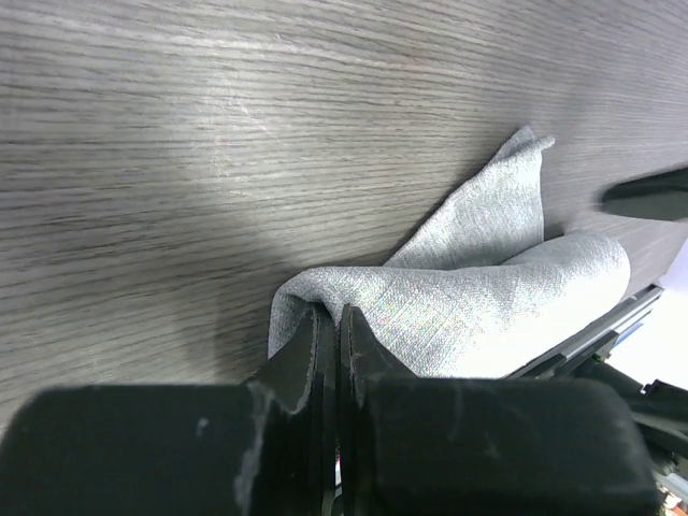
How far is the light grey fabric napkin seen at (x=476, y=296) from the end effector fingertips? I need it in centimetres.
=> 6.3 cm
